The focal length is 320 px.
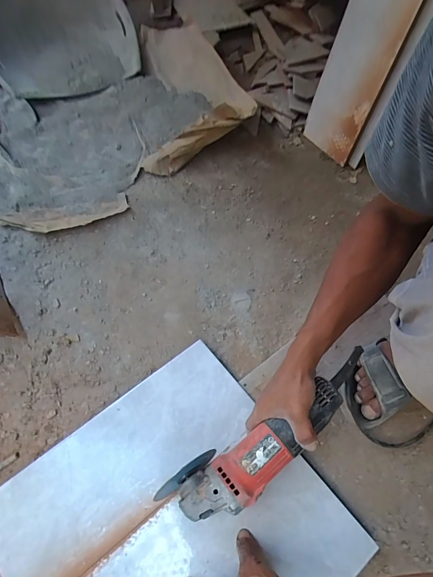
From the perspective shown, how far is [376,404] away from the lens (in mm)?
458

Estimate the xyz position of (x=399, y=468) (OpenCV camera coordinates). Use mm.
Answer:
(282, 277, 438)

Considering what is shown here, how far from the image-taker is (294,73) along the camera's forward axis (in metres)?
0.945

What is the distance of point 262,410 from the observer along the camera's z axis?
0.396m

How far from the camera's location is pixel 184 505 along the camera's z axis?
0.364 m

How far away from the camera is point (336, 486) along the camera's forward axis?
1.415 ft

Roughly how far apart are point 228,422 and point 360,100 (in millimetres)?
735

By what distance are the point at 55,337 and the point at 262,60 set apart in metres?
1.030

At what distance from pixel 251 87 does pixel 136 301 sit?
76.3 centimetres

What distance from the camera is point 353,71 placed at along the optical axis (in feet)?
2.435

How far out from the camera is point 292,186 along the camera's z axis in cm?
80.0

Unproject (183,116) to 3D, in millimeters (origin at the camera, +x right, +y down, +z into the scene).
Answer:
(-83, -467, 963)

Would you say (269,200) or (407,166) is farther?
(269,200)

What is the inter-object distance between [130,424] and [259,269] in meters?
0.378

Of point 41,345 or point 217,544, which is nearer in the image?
point 217,544

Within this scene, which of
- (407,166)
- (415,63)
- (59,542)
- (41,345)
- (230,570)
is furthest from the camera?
(41,345)

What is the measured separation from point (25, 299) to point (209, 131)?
1.795 feet

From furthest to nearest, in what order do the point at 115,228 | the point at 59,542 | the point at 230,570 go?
the point at 115,228 → the point at 59,542 → the point at 230,570

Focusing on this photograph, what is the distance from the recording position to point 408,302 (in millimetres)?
200

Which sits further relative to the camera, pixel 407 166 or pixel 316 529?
pixel 316 529

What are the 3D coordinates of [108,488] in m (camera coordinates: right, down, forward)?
(-0.153, 0.289, 0.440)

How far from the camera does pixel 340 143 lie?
79.9 cm

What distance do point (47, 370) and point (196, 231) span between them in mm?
401
